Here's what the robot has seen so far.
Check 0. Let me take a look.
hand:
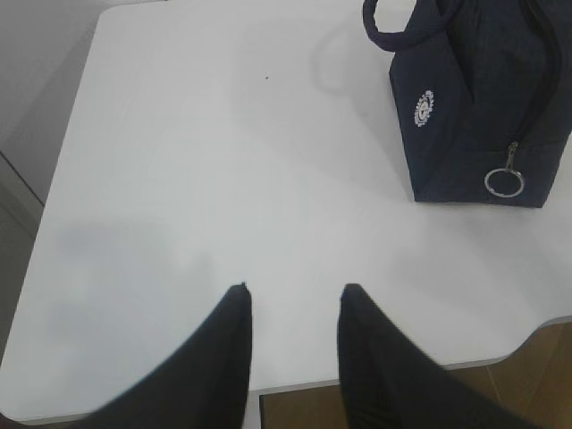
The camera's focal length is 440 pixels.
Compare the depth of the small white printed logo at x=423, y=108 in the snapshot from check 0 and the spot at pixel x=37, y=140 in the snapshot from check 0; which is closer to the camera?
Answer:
the small white printed logo at x=423, y=108 in the snapshot from check 0
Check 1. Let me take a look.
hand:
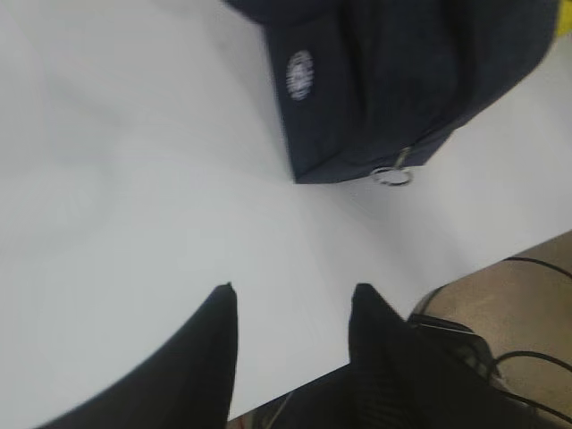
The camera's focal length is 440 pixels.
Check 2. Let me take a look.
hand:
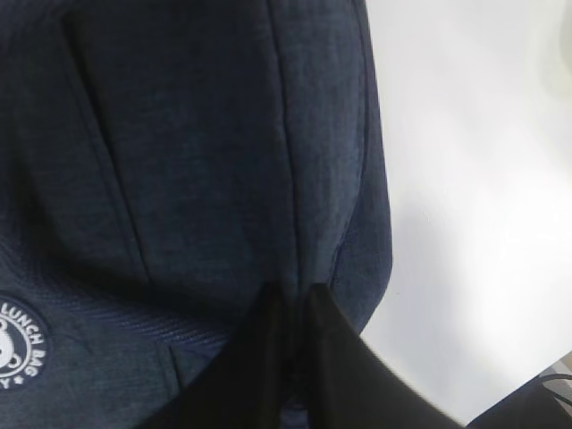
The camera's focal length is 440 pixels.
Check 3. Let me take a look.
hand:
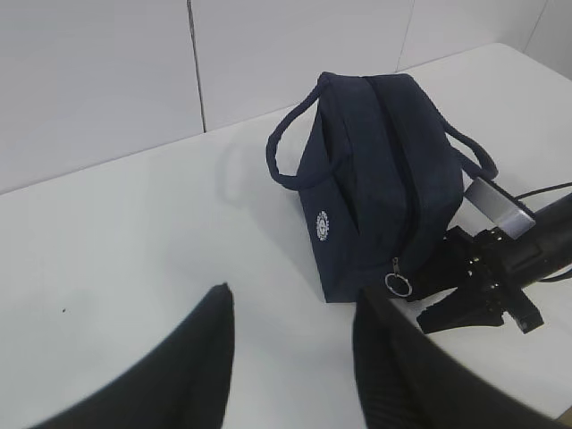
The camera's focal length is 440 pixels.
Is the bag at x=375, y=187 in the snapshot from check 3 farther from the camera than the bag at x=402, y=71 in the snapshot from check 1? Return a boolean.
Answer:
true
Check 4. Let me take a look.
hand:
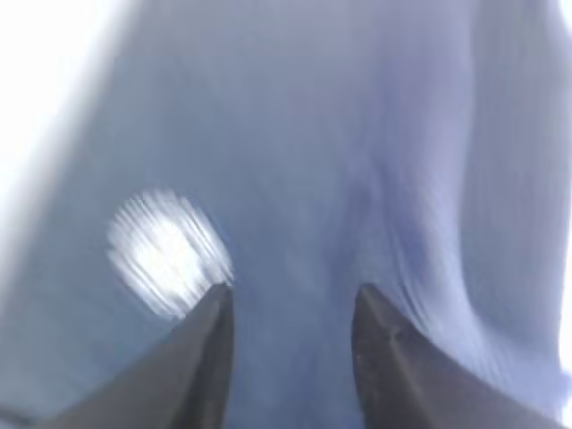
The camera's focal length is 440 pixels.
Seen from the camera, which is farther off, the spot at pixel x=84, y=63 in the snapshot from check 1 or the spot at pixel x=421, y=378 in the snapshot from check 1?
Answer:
the spot at pixel x=84, y=63 in the snapshot from check 1
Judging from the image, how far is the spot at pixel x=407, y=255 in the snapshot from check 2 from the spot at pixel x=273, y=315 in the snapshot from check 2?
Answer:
246 millimeters
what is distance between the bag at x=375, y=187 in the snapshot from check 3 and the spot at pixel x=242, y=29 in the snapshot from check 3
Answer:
358 millimeters
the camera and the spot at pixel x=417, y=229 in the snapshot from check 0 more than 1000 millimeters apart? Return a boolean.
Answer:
false
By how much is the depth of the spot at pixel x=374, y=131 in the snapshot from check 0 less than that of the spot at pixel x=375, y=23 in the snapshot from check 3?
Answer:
239 millimeters
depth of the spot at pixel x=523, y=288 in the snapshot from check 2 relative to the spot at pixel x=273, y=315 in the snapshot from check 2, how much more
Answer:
256 millimeters
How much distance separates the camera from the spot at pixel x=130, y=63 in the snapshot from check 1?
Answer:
391 millimeters
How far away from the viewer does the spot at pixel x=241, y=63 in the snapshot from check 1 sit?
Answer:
405 millimeters
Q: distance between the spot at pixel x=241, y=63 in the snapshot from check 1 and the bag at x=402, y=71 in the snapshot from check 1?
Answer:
200 millimeters
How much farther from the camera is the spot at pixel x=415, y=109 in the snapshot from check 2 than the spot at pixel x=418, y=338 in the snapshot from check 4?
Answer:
220 millimeters
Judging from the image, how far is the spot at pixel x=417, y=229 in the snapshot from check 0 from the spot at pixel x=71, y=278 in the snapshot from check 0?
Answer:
336 millimeters
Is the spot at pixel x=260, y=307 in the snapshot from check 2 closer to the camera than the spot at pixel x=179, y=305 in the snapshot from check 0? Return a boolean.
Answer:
true
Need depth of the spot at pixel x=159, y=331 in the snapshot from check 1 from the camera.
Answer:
354 millimeters
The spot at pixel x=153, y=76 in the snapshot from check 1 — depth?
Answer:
391 millimeters
